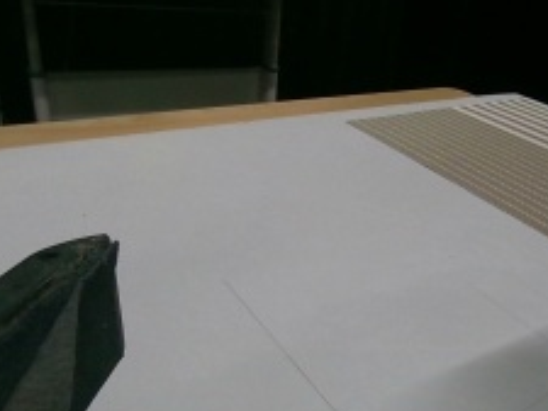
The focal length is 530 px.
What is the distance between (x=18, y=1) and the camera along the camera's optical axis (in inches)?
58.75

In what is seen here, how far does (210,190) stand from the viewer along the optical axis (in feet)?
1.202

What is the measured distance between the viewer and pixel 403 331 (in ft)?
0.820

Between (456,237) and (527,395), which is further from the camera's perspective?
(456,237)

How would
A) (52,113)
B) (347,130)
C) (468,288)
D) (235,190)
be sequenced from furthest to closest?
1. (52,113)
2. (347,130)
3. (235,190)
4. (468,288)

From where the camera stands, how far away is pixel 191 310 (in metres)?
0.256

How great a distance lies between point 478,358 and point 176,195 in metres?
0.215

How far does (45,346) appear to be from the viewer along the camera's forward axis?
2.80 inches

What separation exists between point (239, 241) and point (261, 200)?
0.178 ft

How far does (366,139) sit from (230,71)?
1384mm

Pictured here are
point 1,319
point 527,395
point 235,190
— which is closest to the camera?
point 1,319

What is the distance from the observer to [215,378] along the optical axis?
0.716 ft

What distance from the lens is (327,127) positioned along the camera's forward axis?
0.498 meters

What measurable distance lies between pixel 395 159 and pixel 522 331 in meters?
0.215

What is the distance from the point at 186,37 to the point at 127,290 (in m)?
1.589

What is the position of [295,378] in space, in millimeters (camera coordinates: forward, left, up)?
(220, -9, -73)

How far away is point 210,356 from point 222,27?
1.677 metres

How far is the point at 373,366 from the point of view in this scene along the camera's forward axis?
22.9 centimetres

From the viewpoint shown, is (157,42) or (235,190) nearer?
(235,190)

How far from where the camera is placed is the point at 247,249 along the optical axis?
306 mm

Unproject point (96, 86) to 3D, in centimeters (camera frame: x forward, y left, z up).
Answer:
(163.9, 52.2, 35.2)

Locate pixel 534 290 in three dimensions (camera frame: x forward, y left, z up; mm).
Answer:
(287, -149, -49)

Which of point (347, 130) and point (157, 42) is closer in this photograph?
point (347, 130)
